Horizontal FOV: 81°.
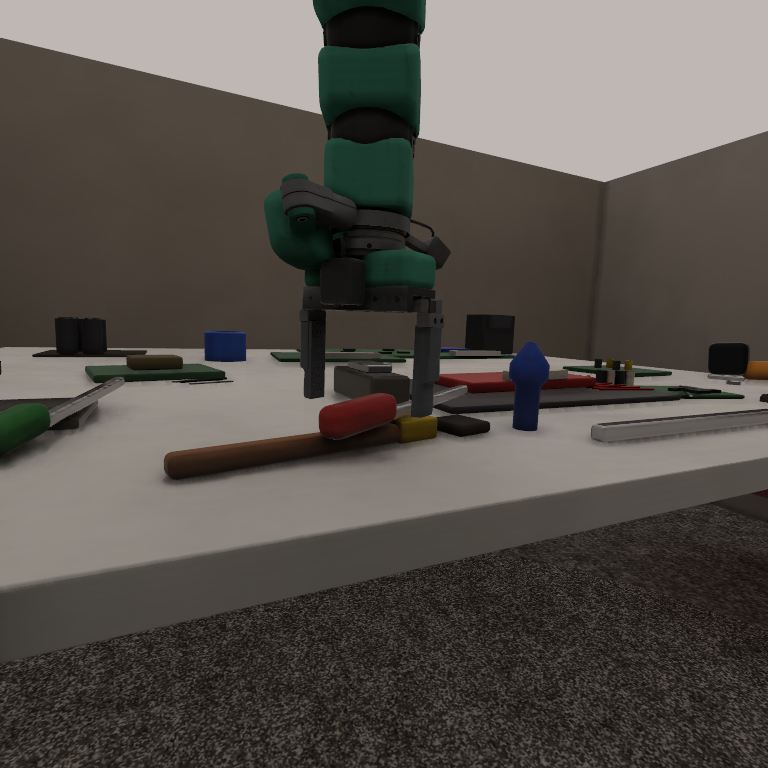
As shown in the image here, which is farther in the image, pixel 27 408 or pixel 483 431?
pixel 483 431

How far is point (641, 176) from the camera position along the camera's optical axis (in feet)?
8.607

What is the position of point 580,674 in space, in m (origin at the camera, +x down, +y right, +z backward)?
(0.731, 0.495, -1.135)

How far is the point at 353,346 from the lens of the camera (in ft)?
7.449

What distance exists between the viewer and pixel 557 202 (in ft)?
8.879

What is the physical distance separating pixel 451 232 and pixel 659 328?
1301mm

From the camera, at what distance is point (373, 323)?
230.1 centimetres

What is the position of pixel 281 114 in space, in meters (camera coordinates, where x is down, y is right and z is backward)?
(-1.186, -0.451, -1.985)

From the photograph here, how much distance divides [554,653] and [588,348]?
7.225 feet

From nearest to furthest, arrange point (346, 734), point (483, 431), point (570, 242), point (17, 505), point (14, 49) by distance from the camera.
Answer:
point (17, 505) < point (483, 431) < point (346, 734) < point (14, 49) < point (570, 242)

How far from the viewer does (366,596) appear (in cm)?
143.0

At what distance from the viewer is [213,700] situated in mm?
1019

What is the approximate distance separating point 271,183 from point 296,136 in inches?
9.65

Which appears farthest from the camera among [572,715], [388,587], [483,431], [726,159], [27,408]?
[726,159]

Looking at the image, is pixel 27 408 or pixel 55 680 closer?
pixel 27 408

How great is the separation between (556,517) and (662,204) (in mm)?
2840

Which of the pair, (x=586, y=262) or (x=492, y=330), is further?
(x=586, y=262)

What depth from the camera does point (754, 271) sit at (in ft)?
6.983

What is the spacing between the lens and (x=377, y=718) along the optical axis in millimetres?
987

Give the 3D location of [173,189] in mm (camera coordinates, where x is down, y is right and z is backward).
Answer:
(-797, -862, -1846)

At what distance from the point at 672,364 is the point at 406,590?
6.519 ft

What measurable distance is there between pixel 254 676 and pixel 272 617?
0.223 m

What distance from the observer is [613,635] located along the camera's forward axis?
1286 mm
